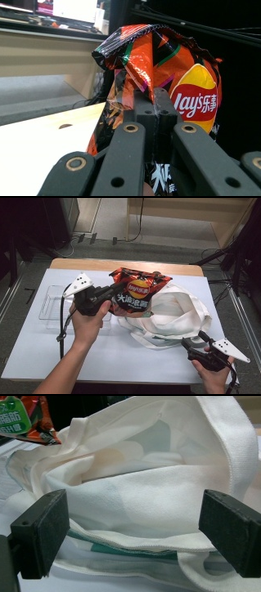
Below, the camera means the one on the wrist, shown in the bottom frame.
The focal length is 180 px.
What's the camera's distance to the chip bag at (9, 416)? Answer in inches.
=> Roughly 6.6 inches from the viewpoint.
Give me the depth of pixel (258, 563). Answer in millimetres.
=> The depth is 71 millimetres.
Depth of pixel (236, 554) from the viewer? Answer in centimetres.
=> About 7.6 centimetres from the camera.
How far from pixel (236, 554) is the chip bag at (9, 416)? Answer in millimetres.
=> 214 millimetres or so.
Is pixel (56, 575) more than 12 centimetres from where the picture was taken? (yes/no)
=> Yes
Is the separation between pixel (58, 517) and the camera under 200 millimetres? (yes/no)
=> Yes
